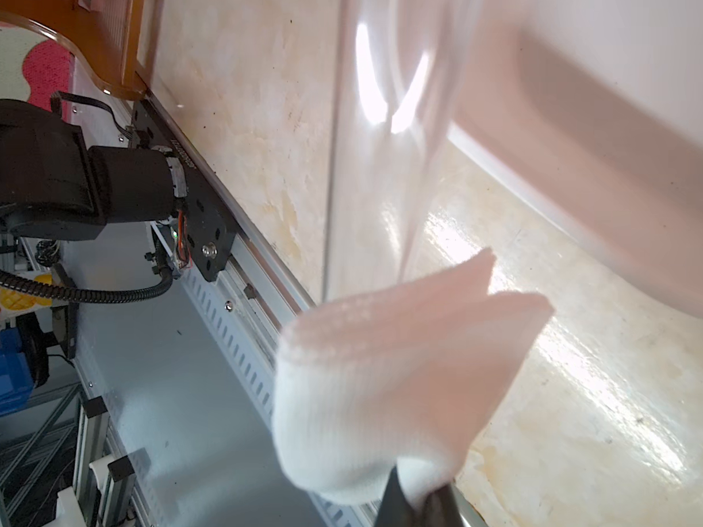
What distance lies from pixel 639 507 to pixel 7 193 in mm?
400

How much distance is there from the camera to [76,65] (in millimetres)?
577

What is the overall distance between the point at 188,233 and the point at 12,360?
1852mm

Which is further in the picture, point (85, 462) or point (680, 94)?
point (85, 462)

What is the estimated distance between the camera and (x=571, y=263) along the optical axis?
162 mm

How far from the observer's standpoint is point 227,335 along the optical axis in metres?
0.392

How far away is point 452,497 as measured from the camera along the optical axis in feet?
0.255

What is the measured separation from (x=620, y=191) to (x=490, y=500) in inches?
6.70

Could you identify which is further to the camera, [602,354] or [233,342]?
[233,342]

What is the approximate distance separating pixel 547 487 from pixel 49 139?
389 mm

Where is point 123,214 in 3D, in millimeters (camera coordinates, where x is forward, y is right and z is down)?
(365, -189, -38)

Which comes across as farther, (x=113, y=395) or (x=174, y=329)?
(x=113, y=395)

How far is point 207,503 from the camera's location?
0.482 m

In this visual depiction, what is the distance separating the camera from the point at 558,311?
0.555ft

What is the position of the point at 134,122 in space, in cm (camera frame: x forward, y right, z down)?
(45.1, -22.3, -13.8)

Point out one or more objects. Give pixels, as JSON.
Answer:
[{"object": "cloth", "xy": [397, 376]}]

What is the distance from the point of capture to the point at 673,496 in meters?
0.144

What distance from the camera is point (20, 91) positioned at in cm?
59.2
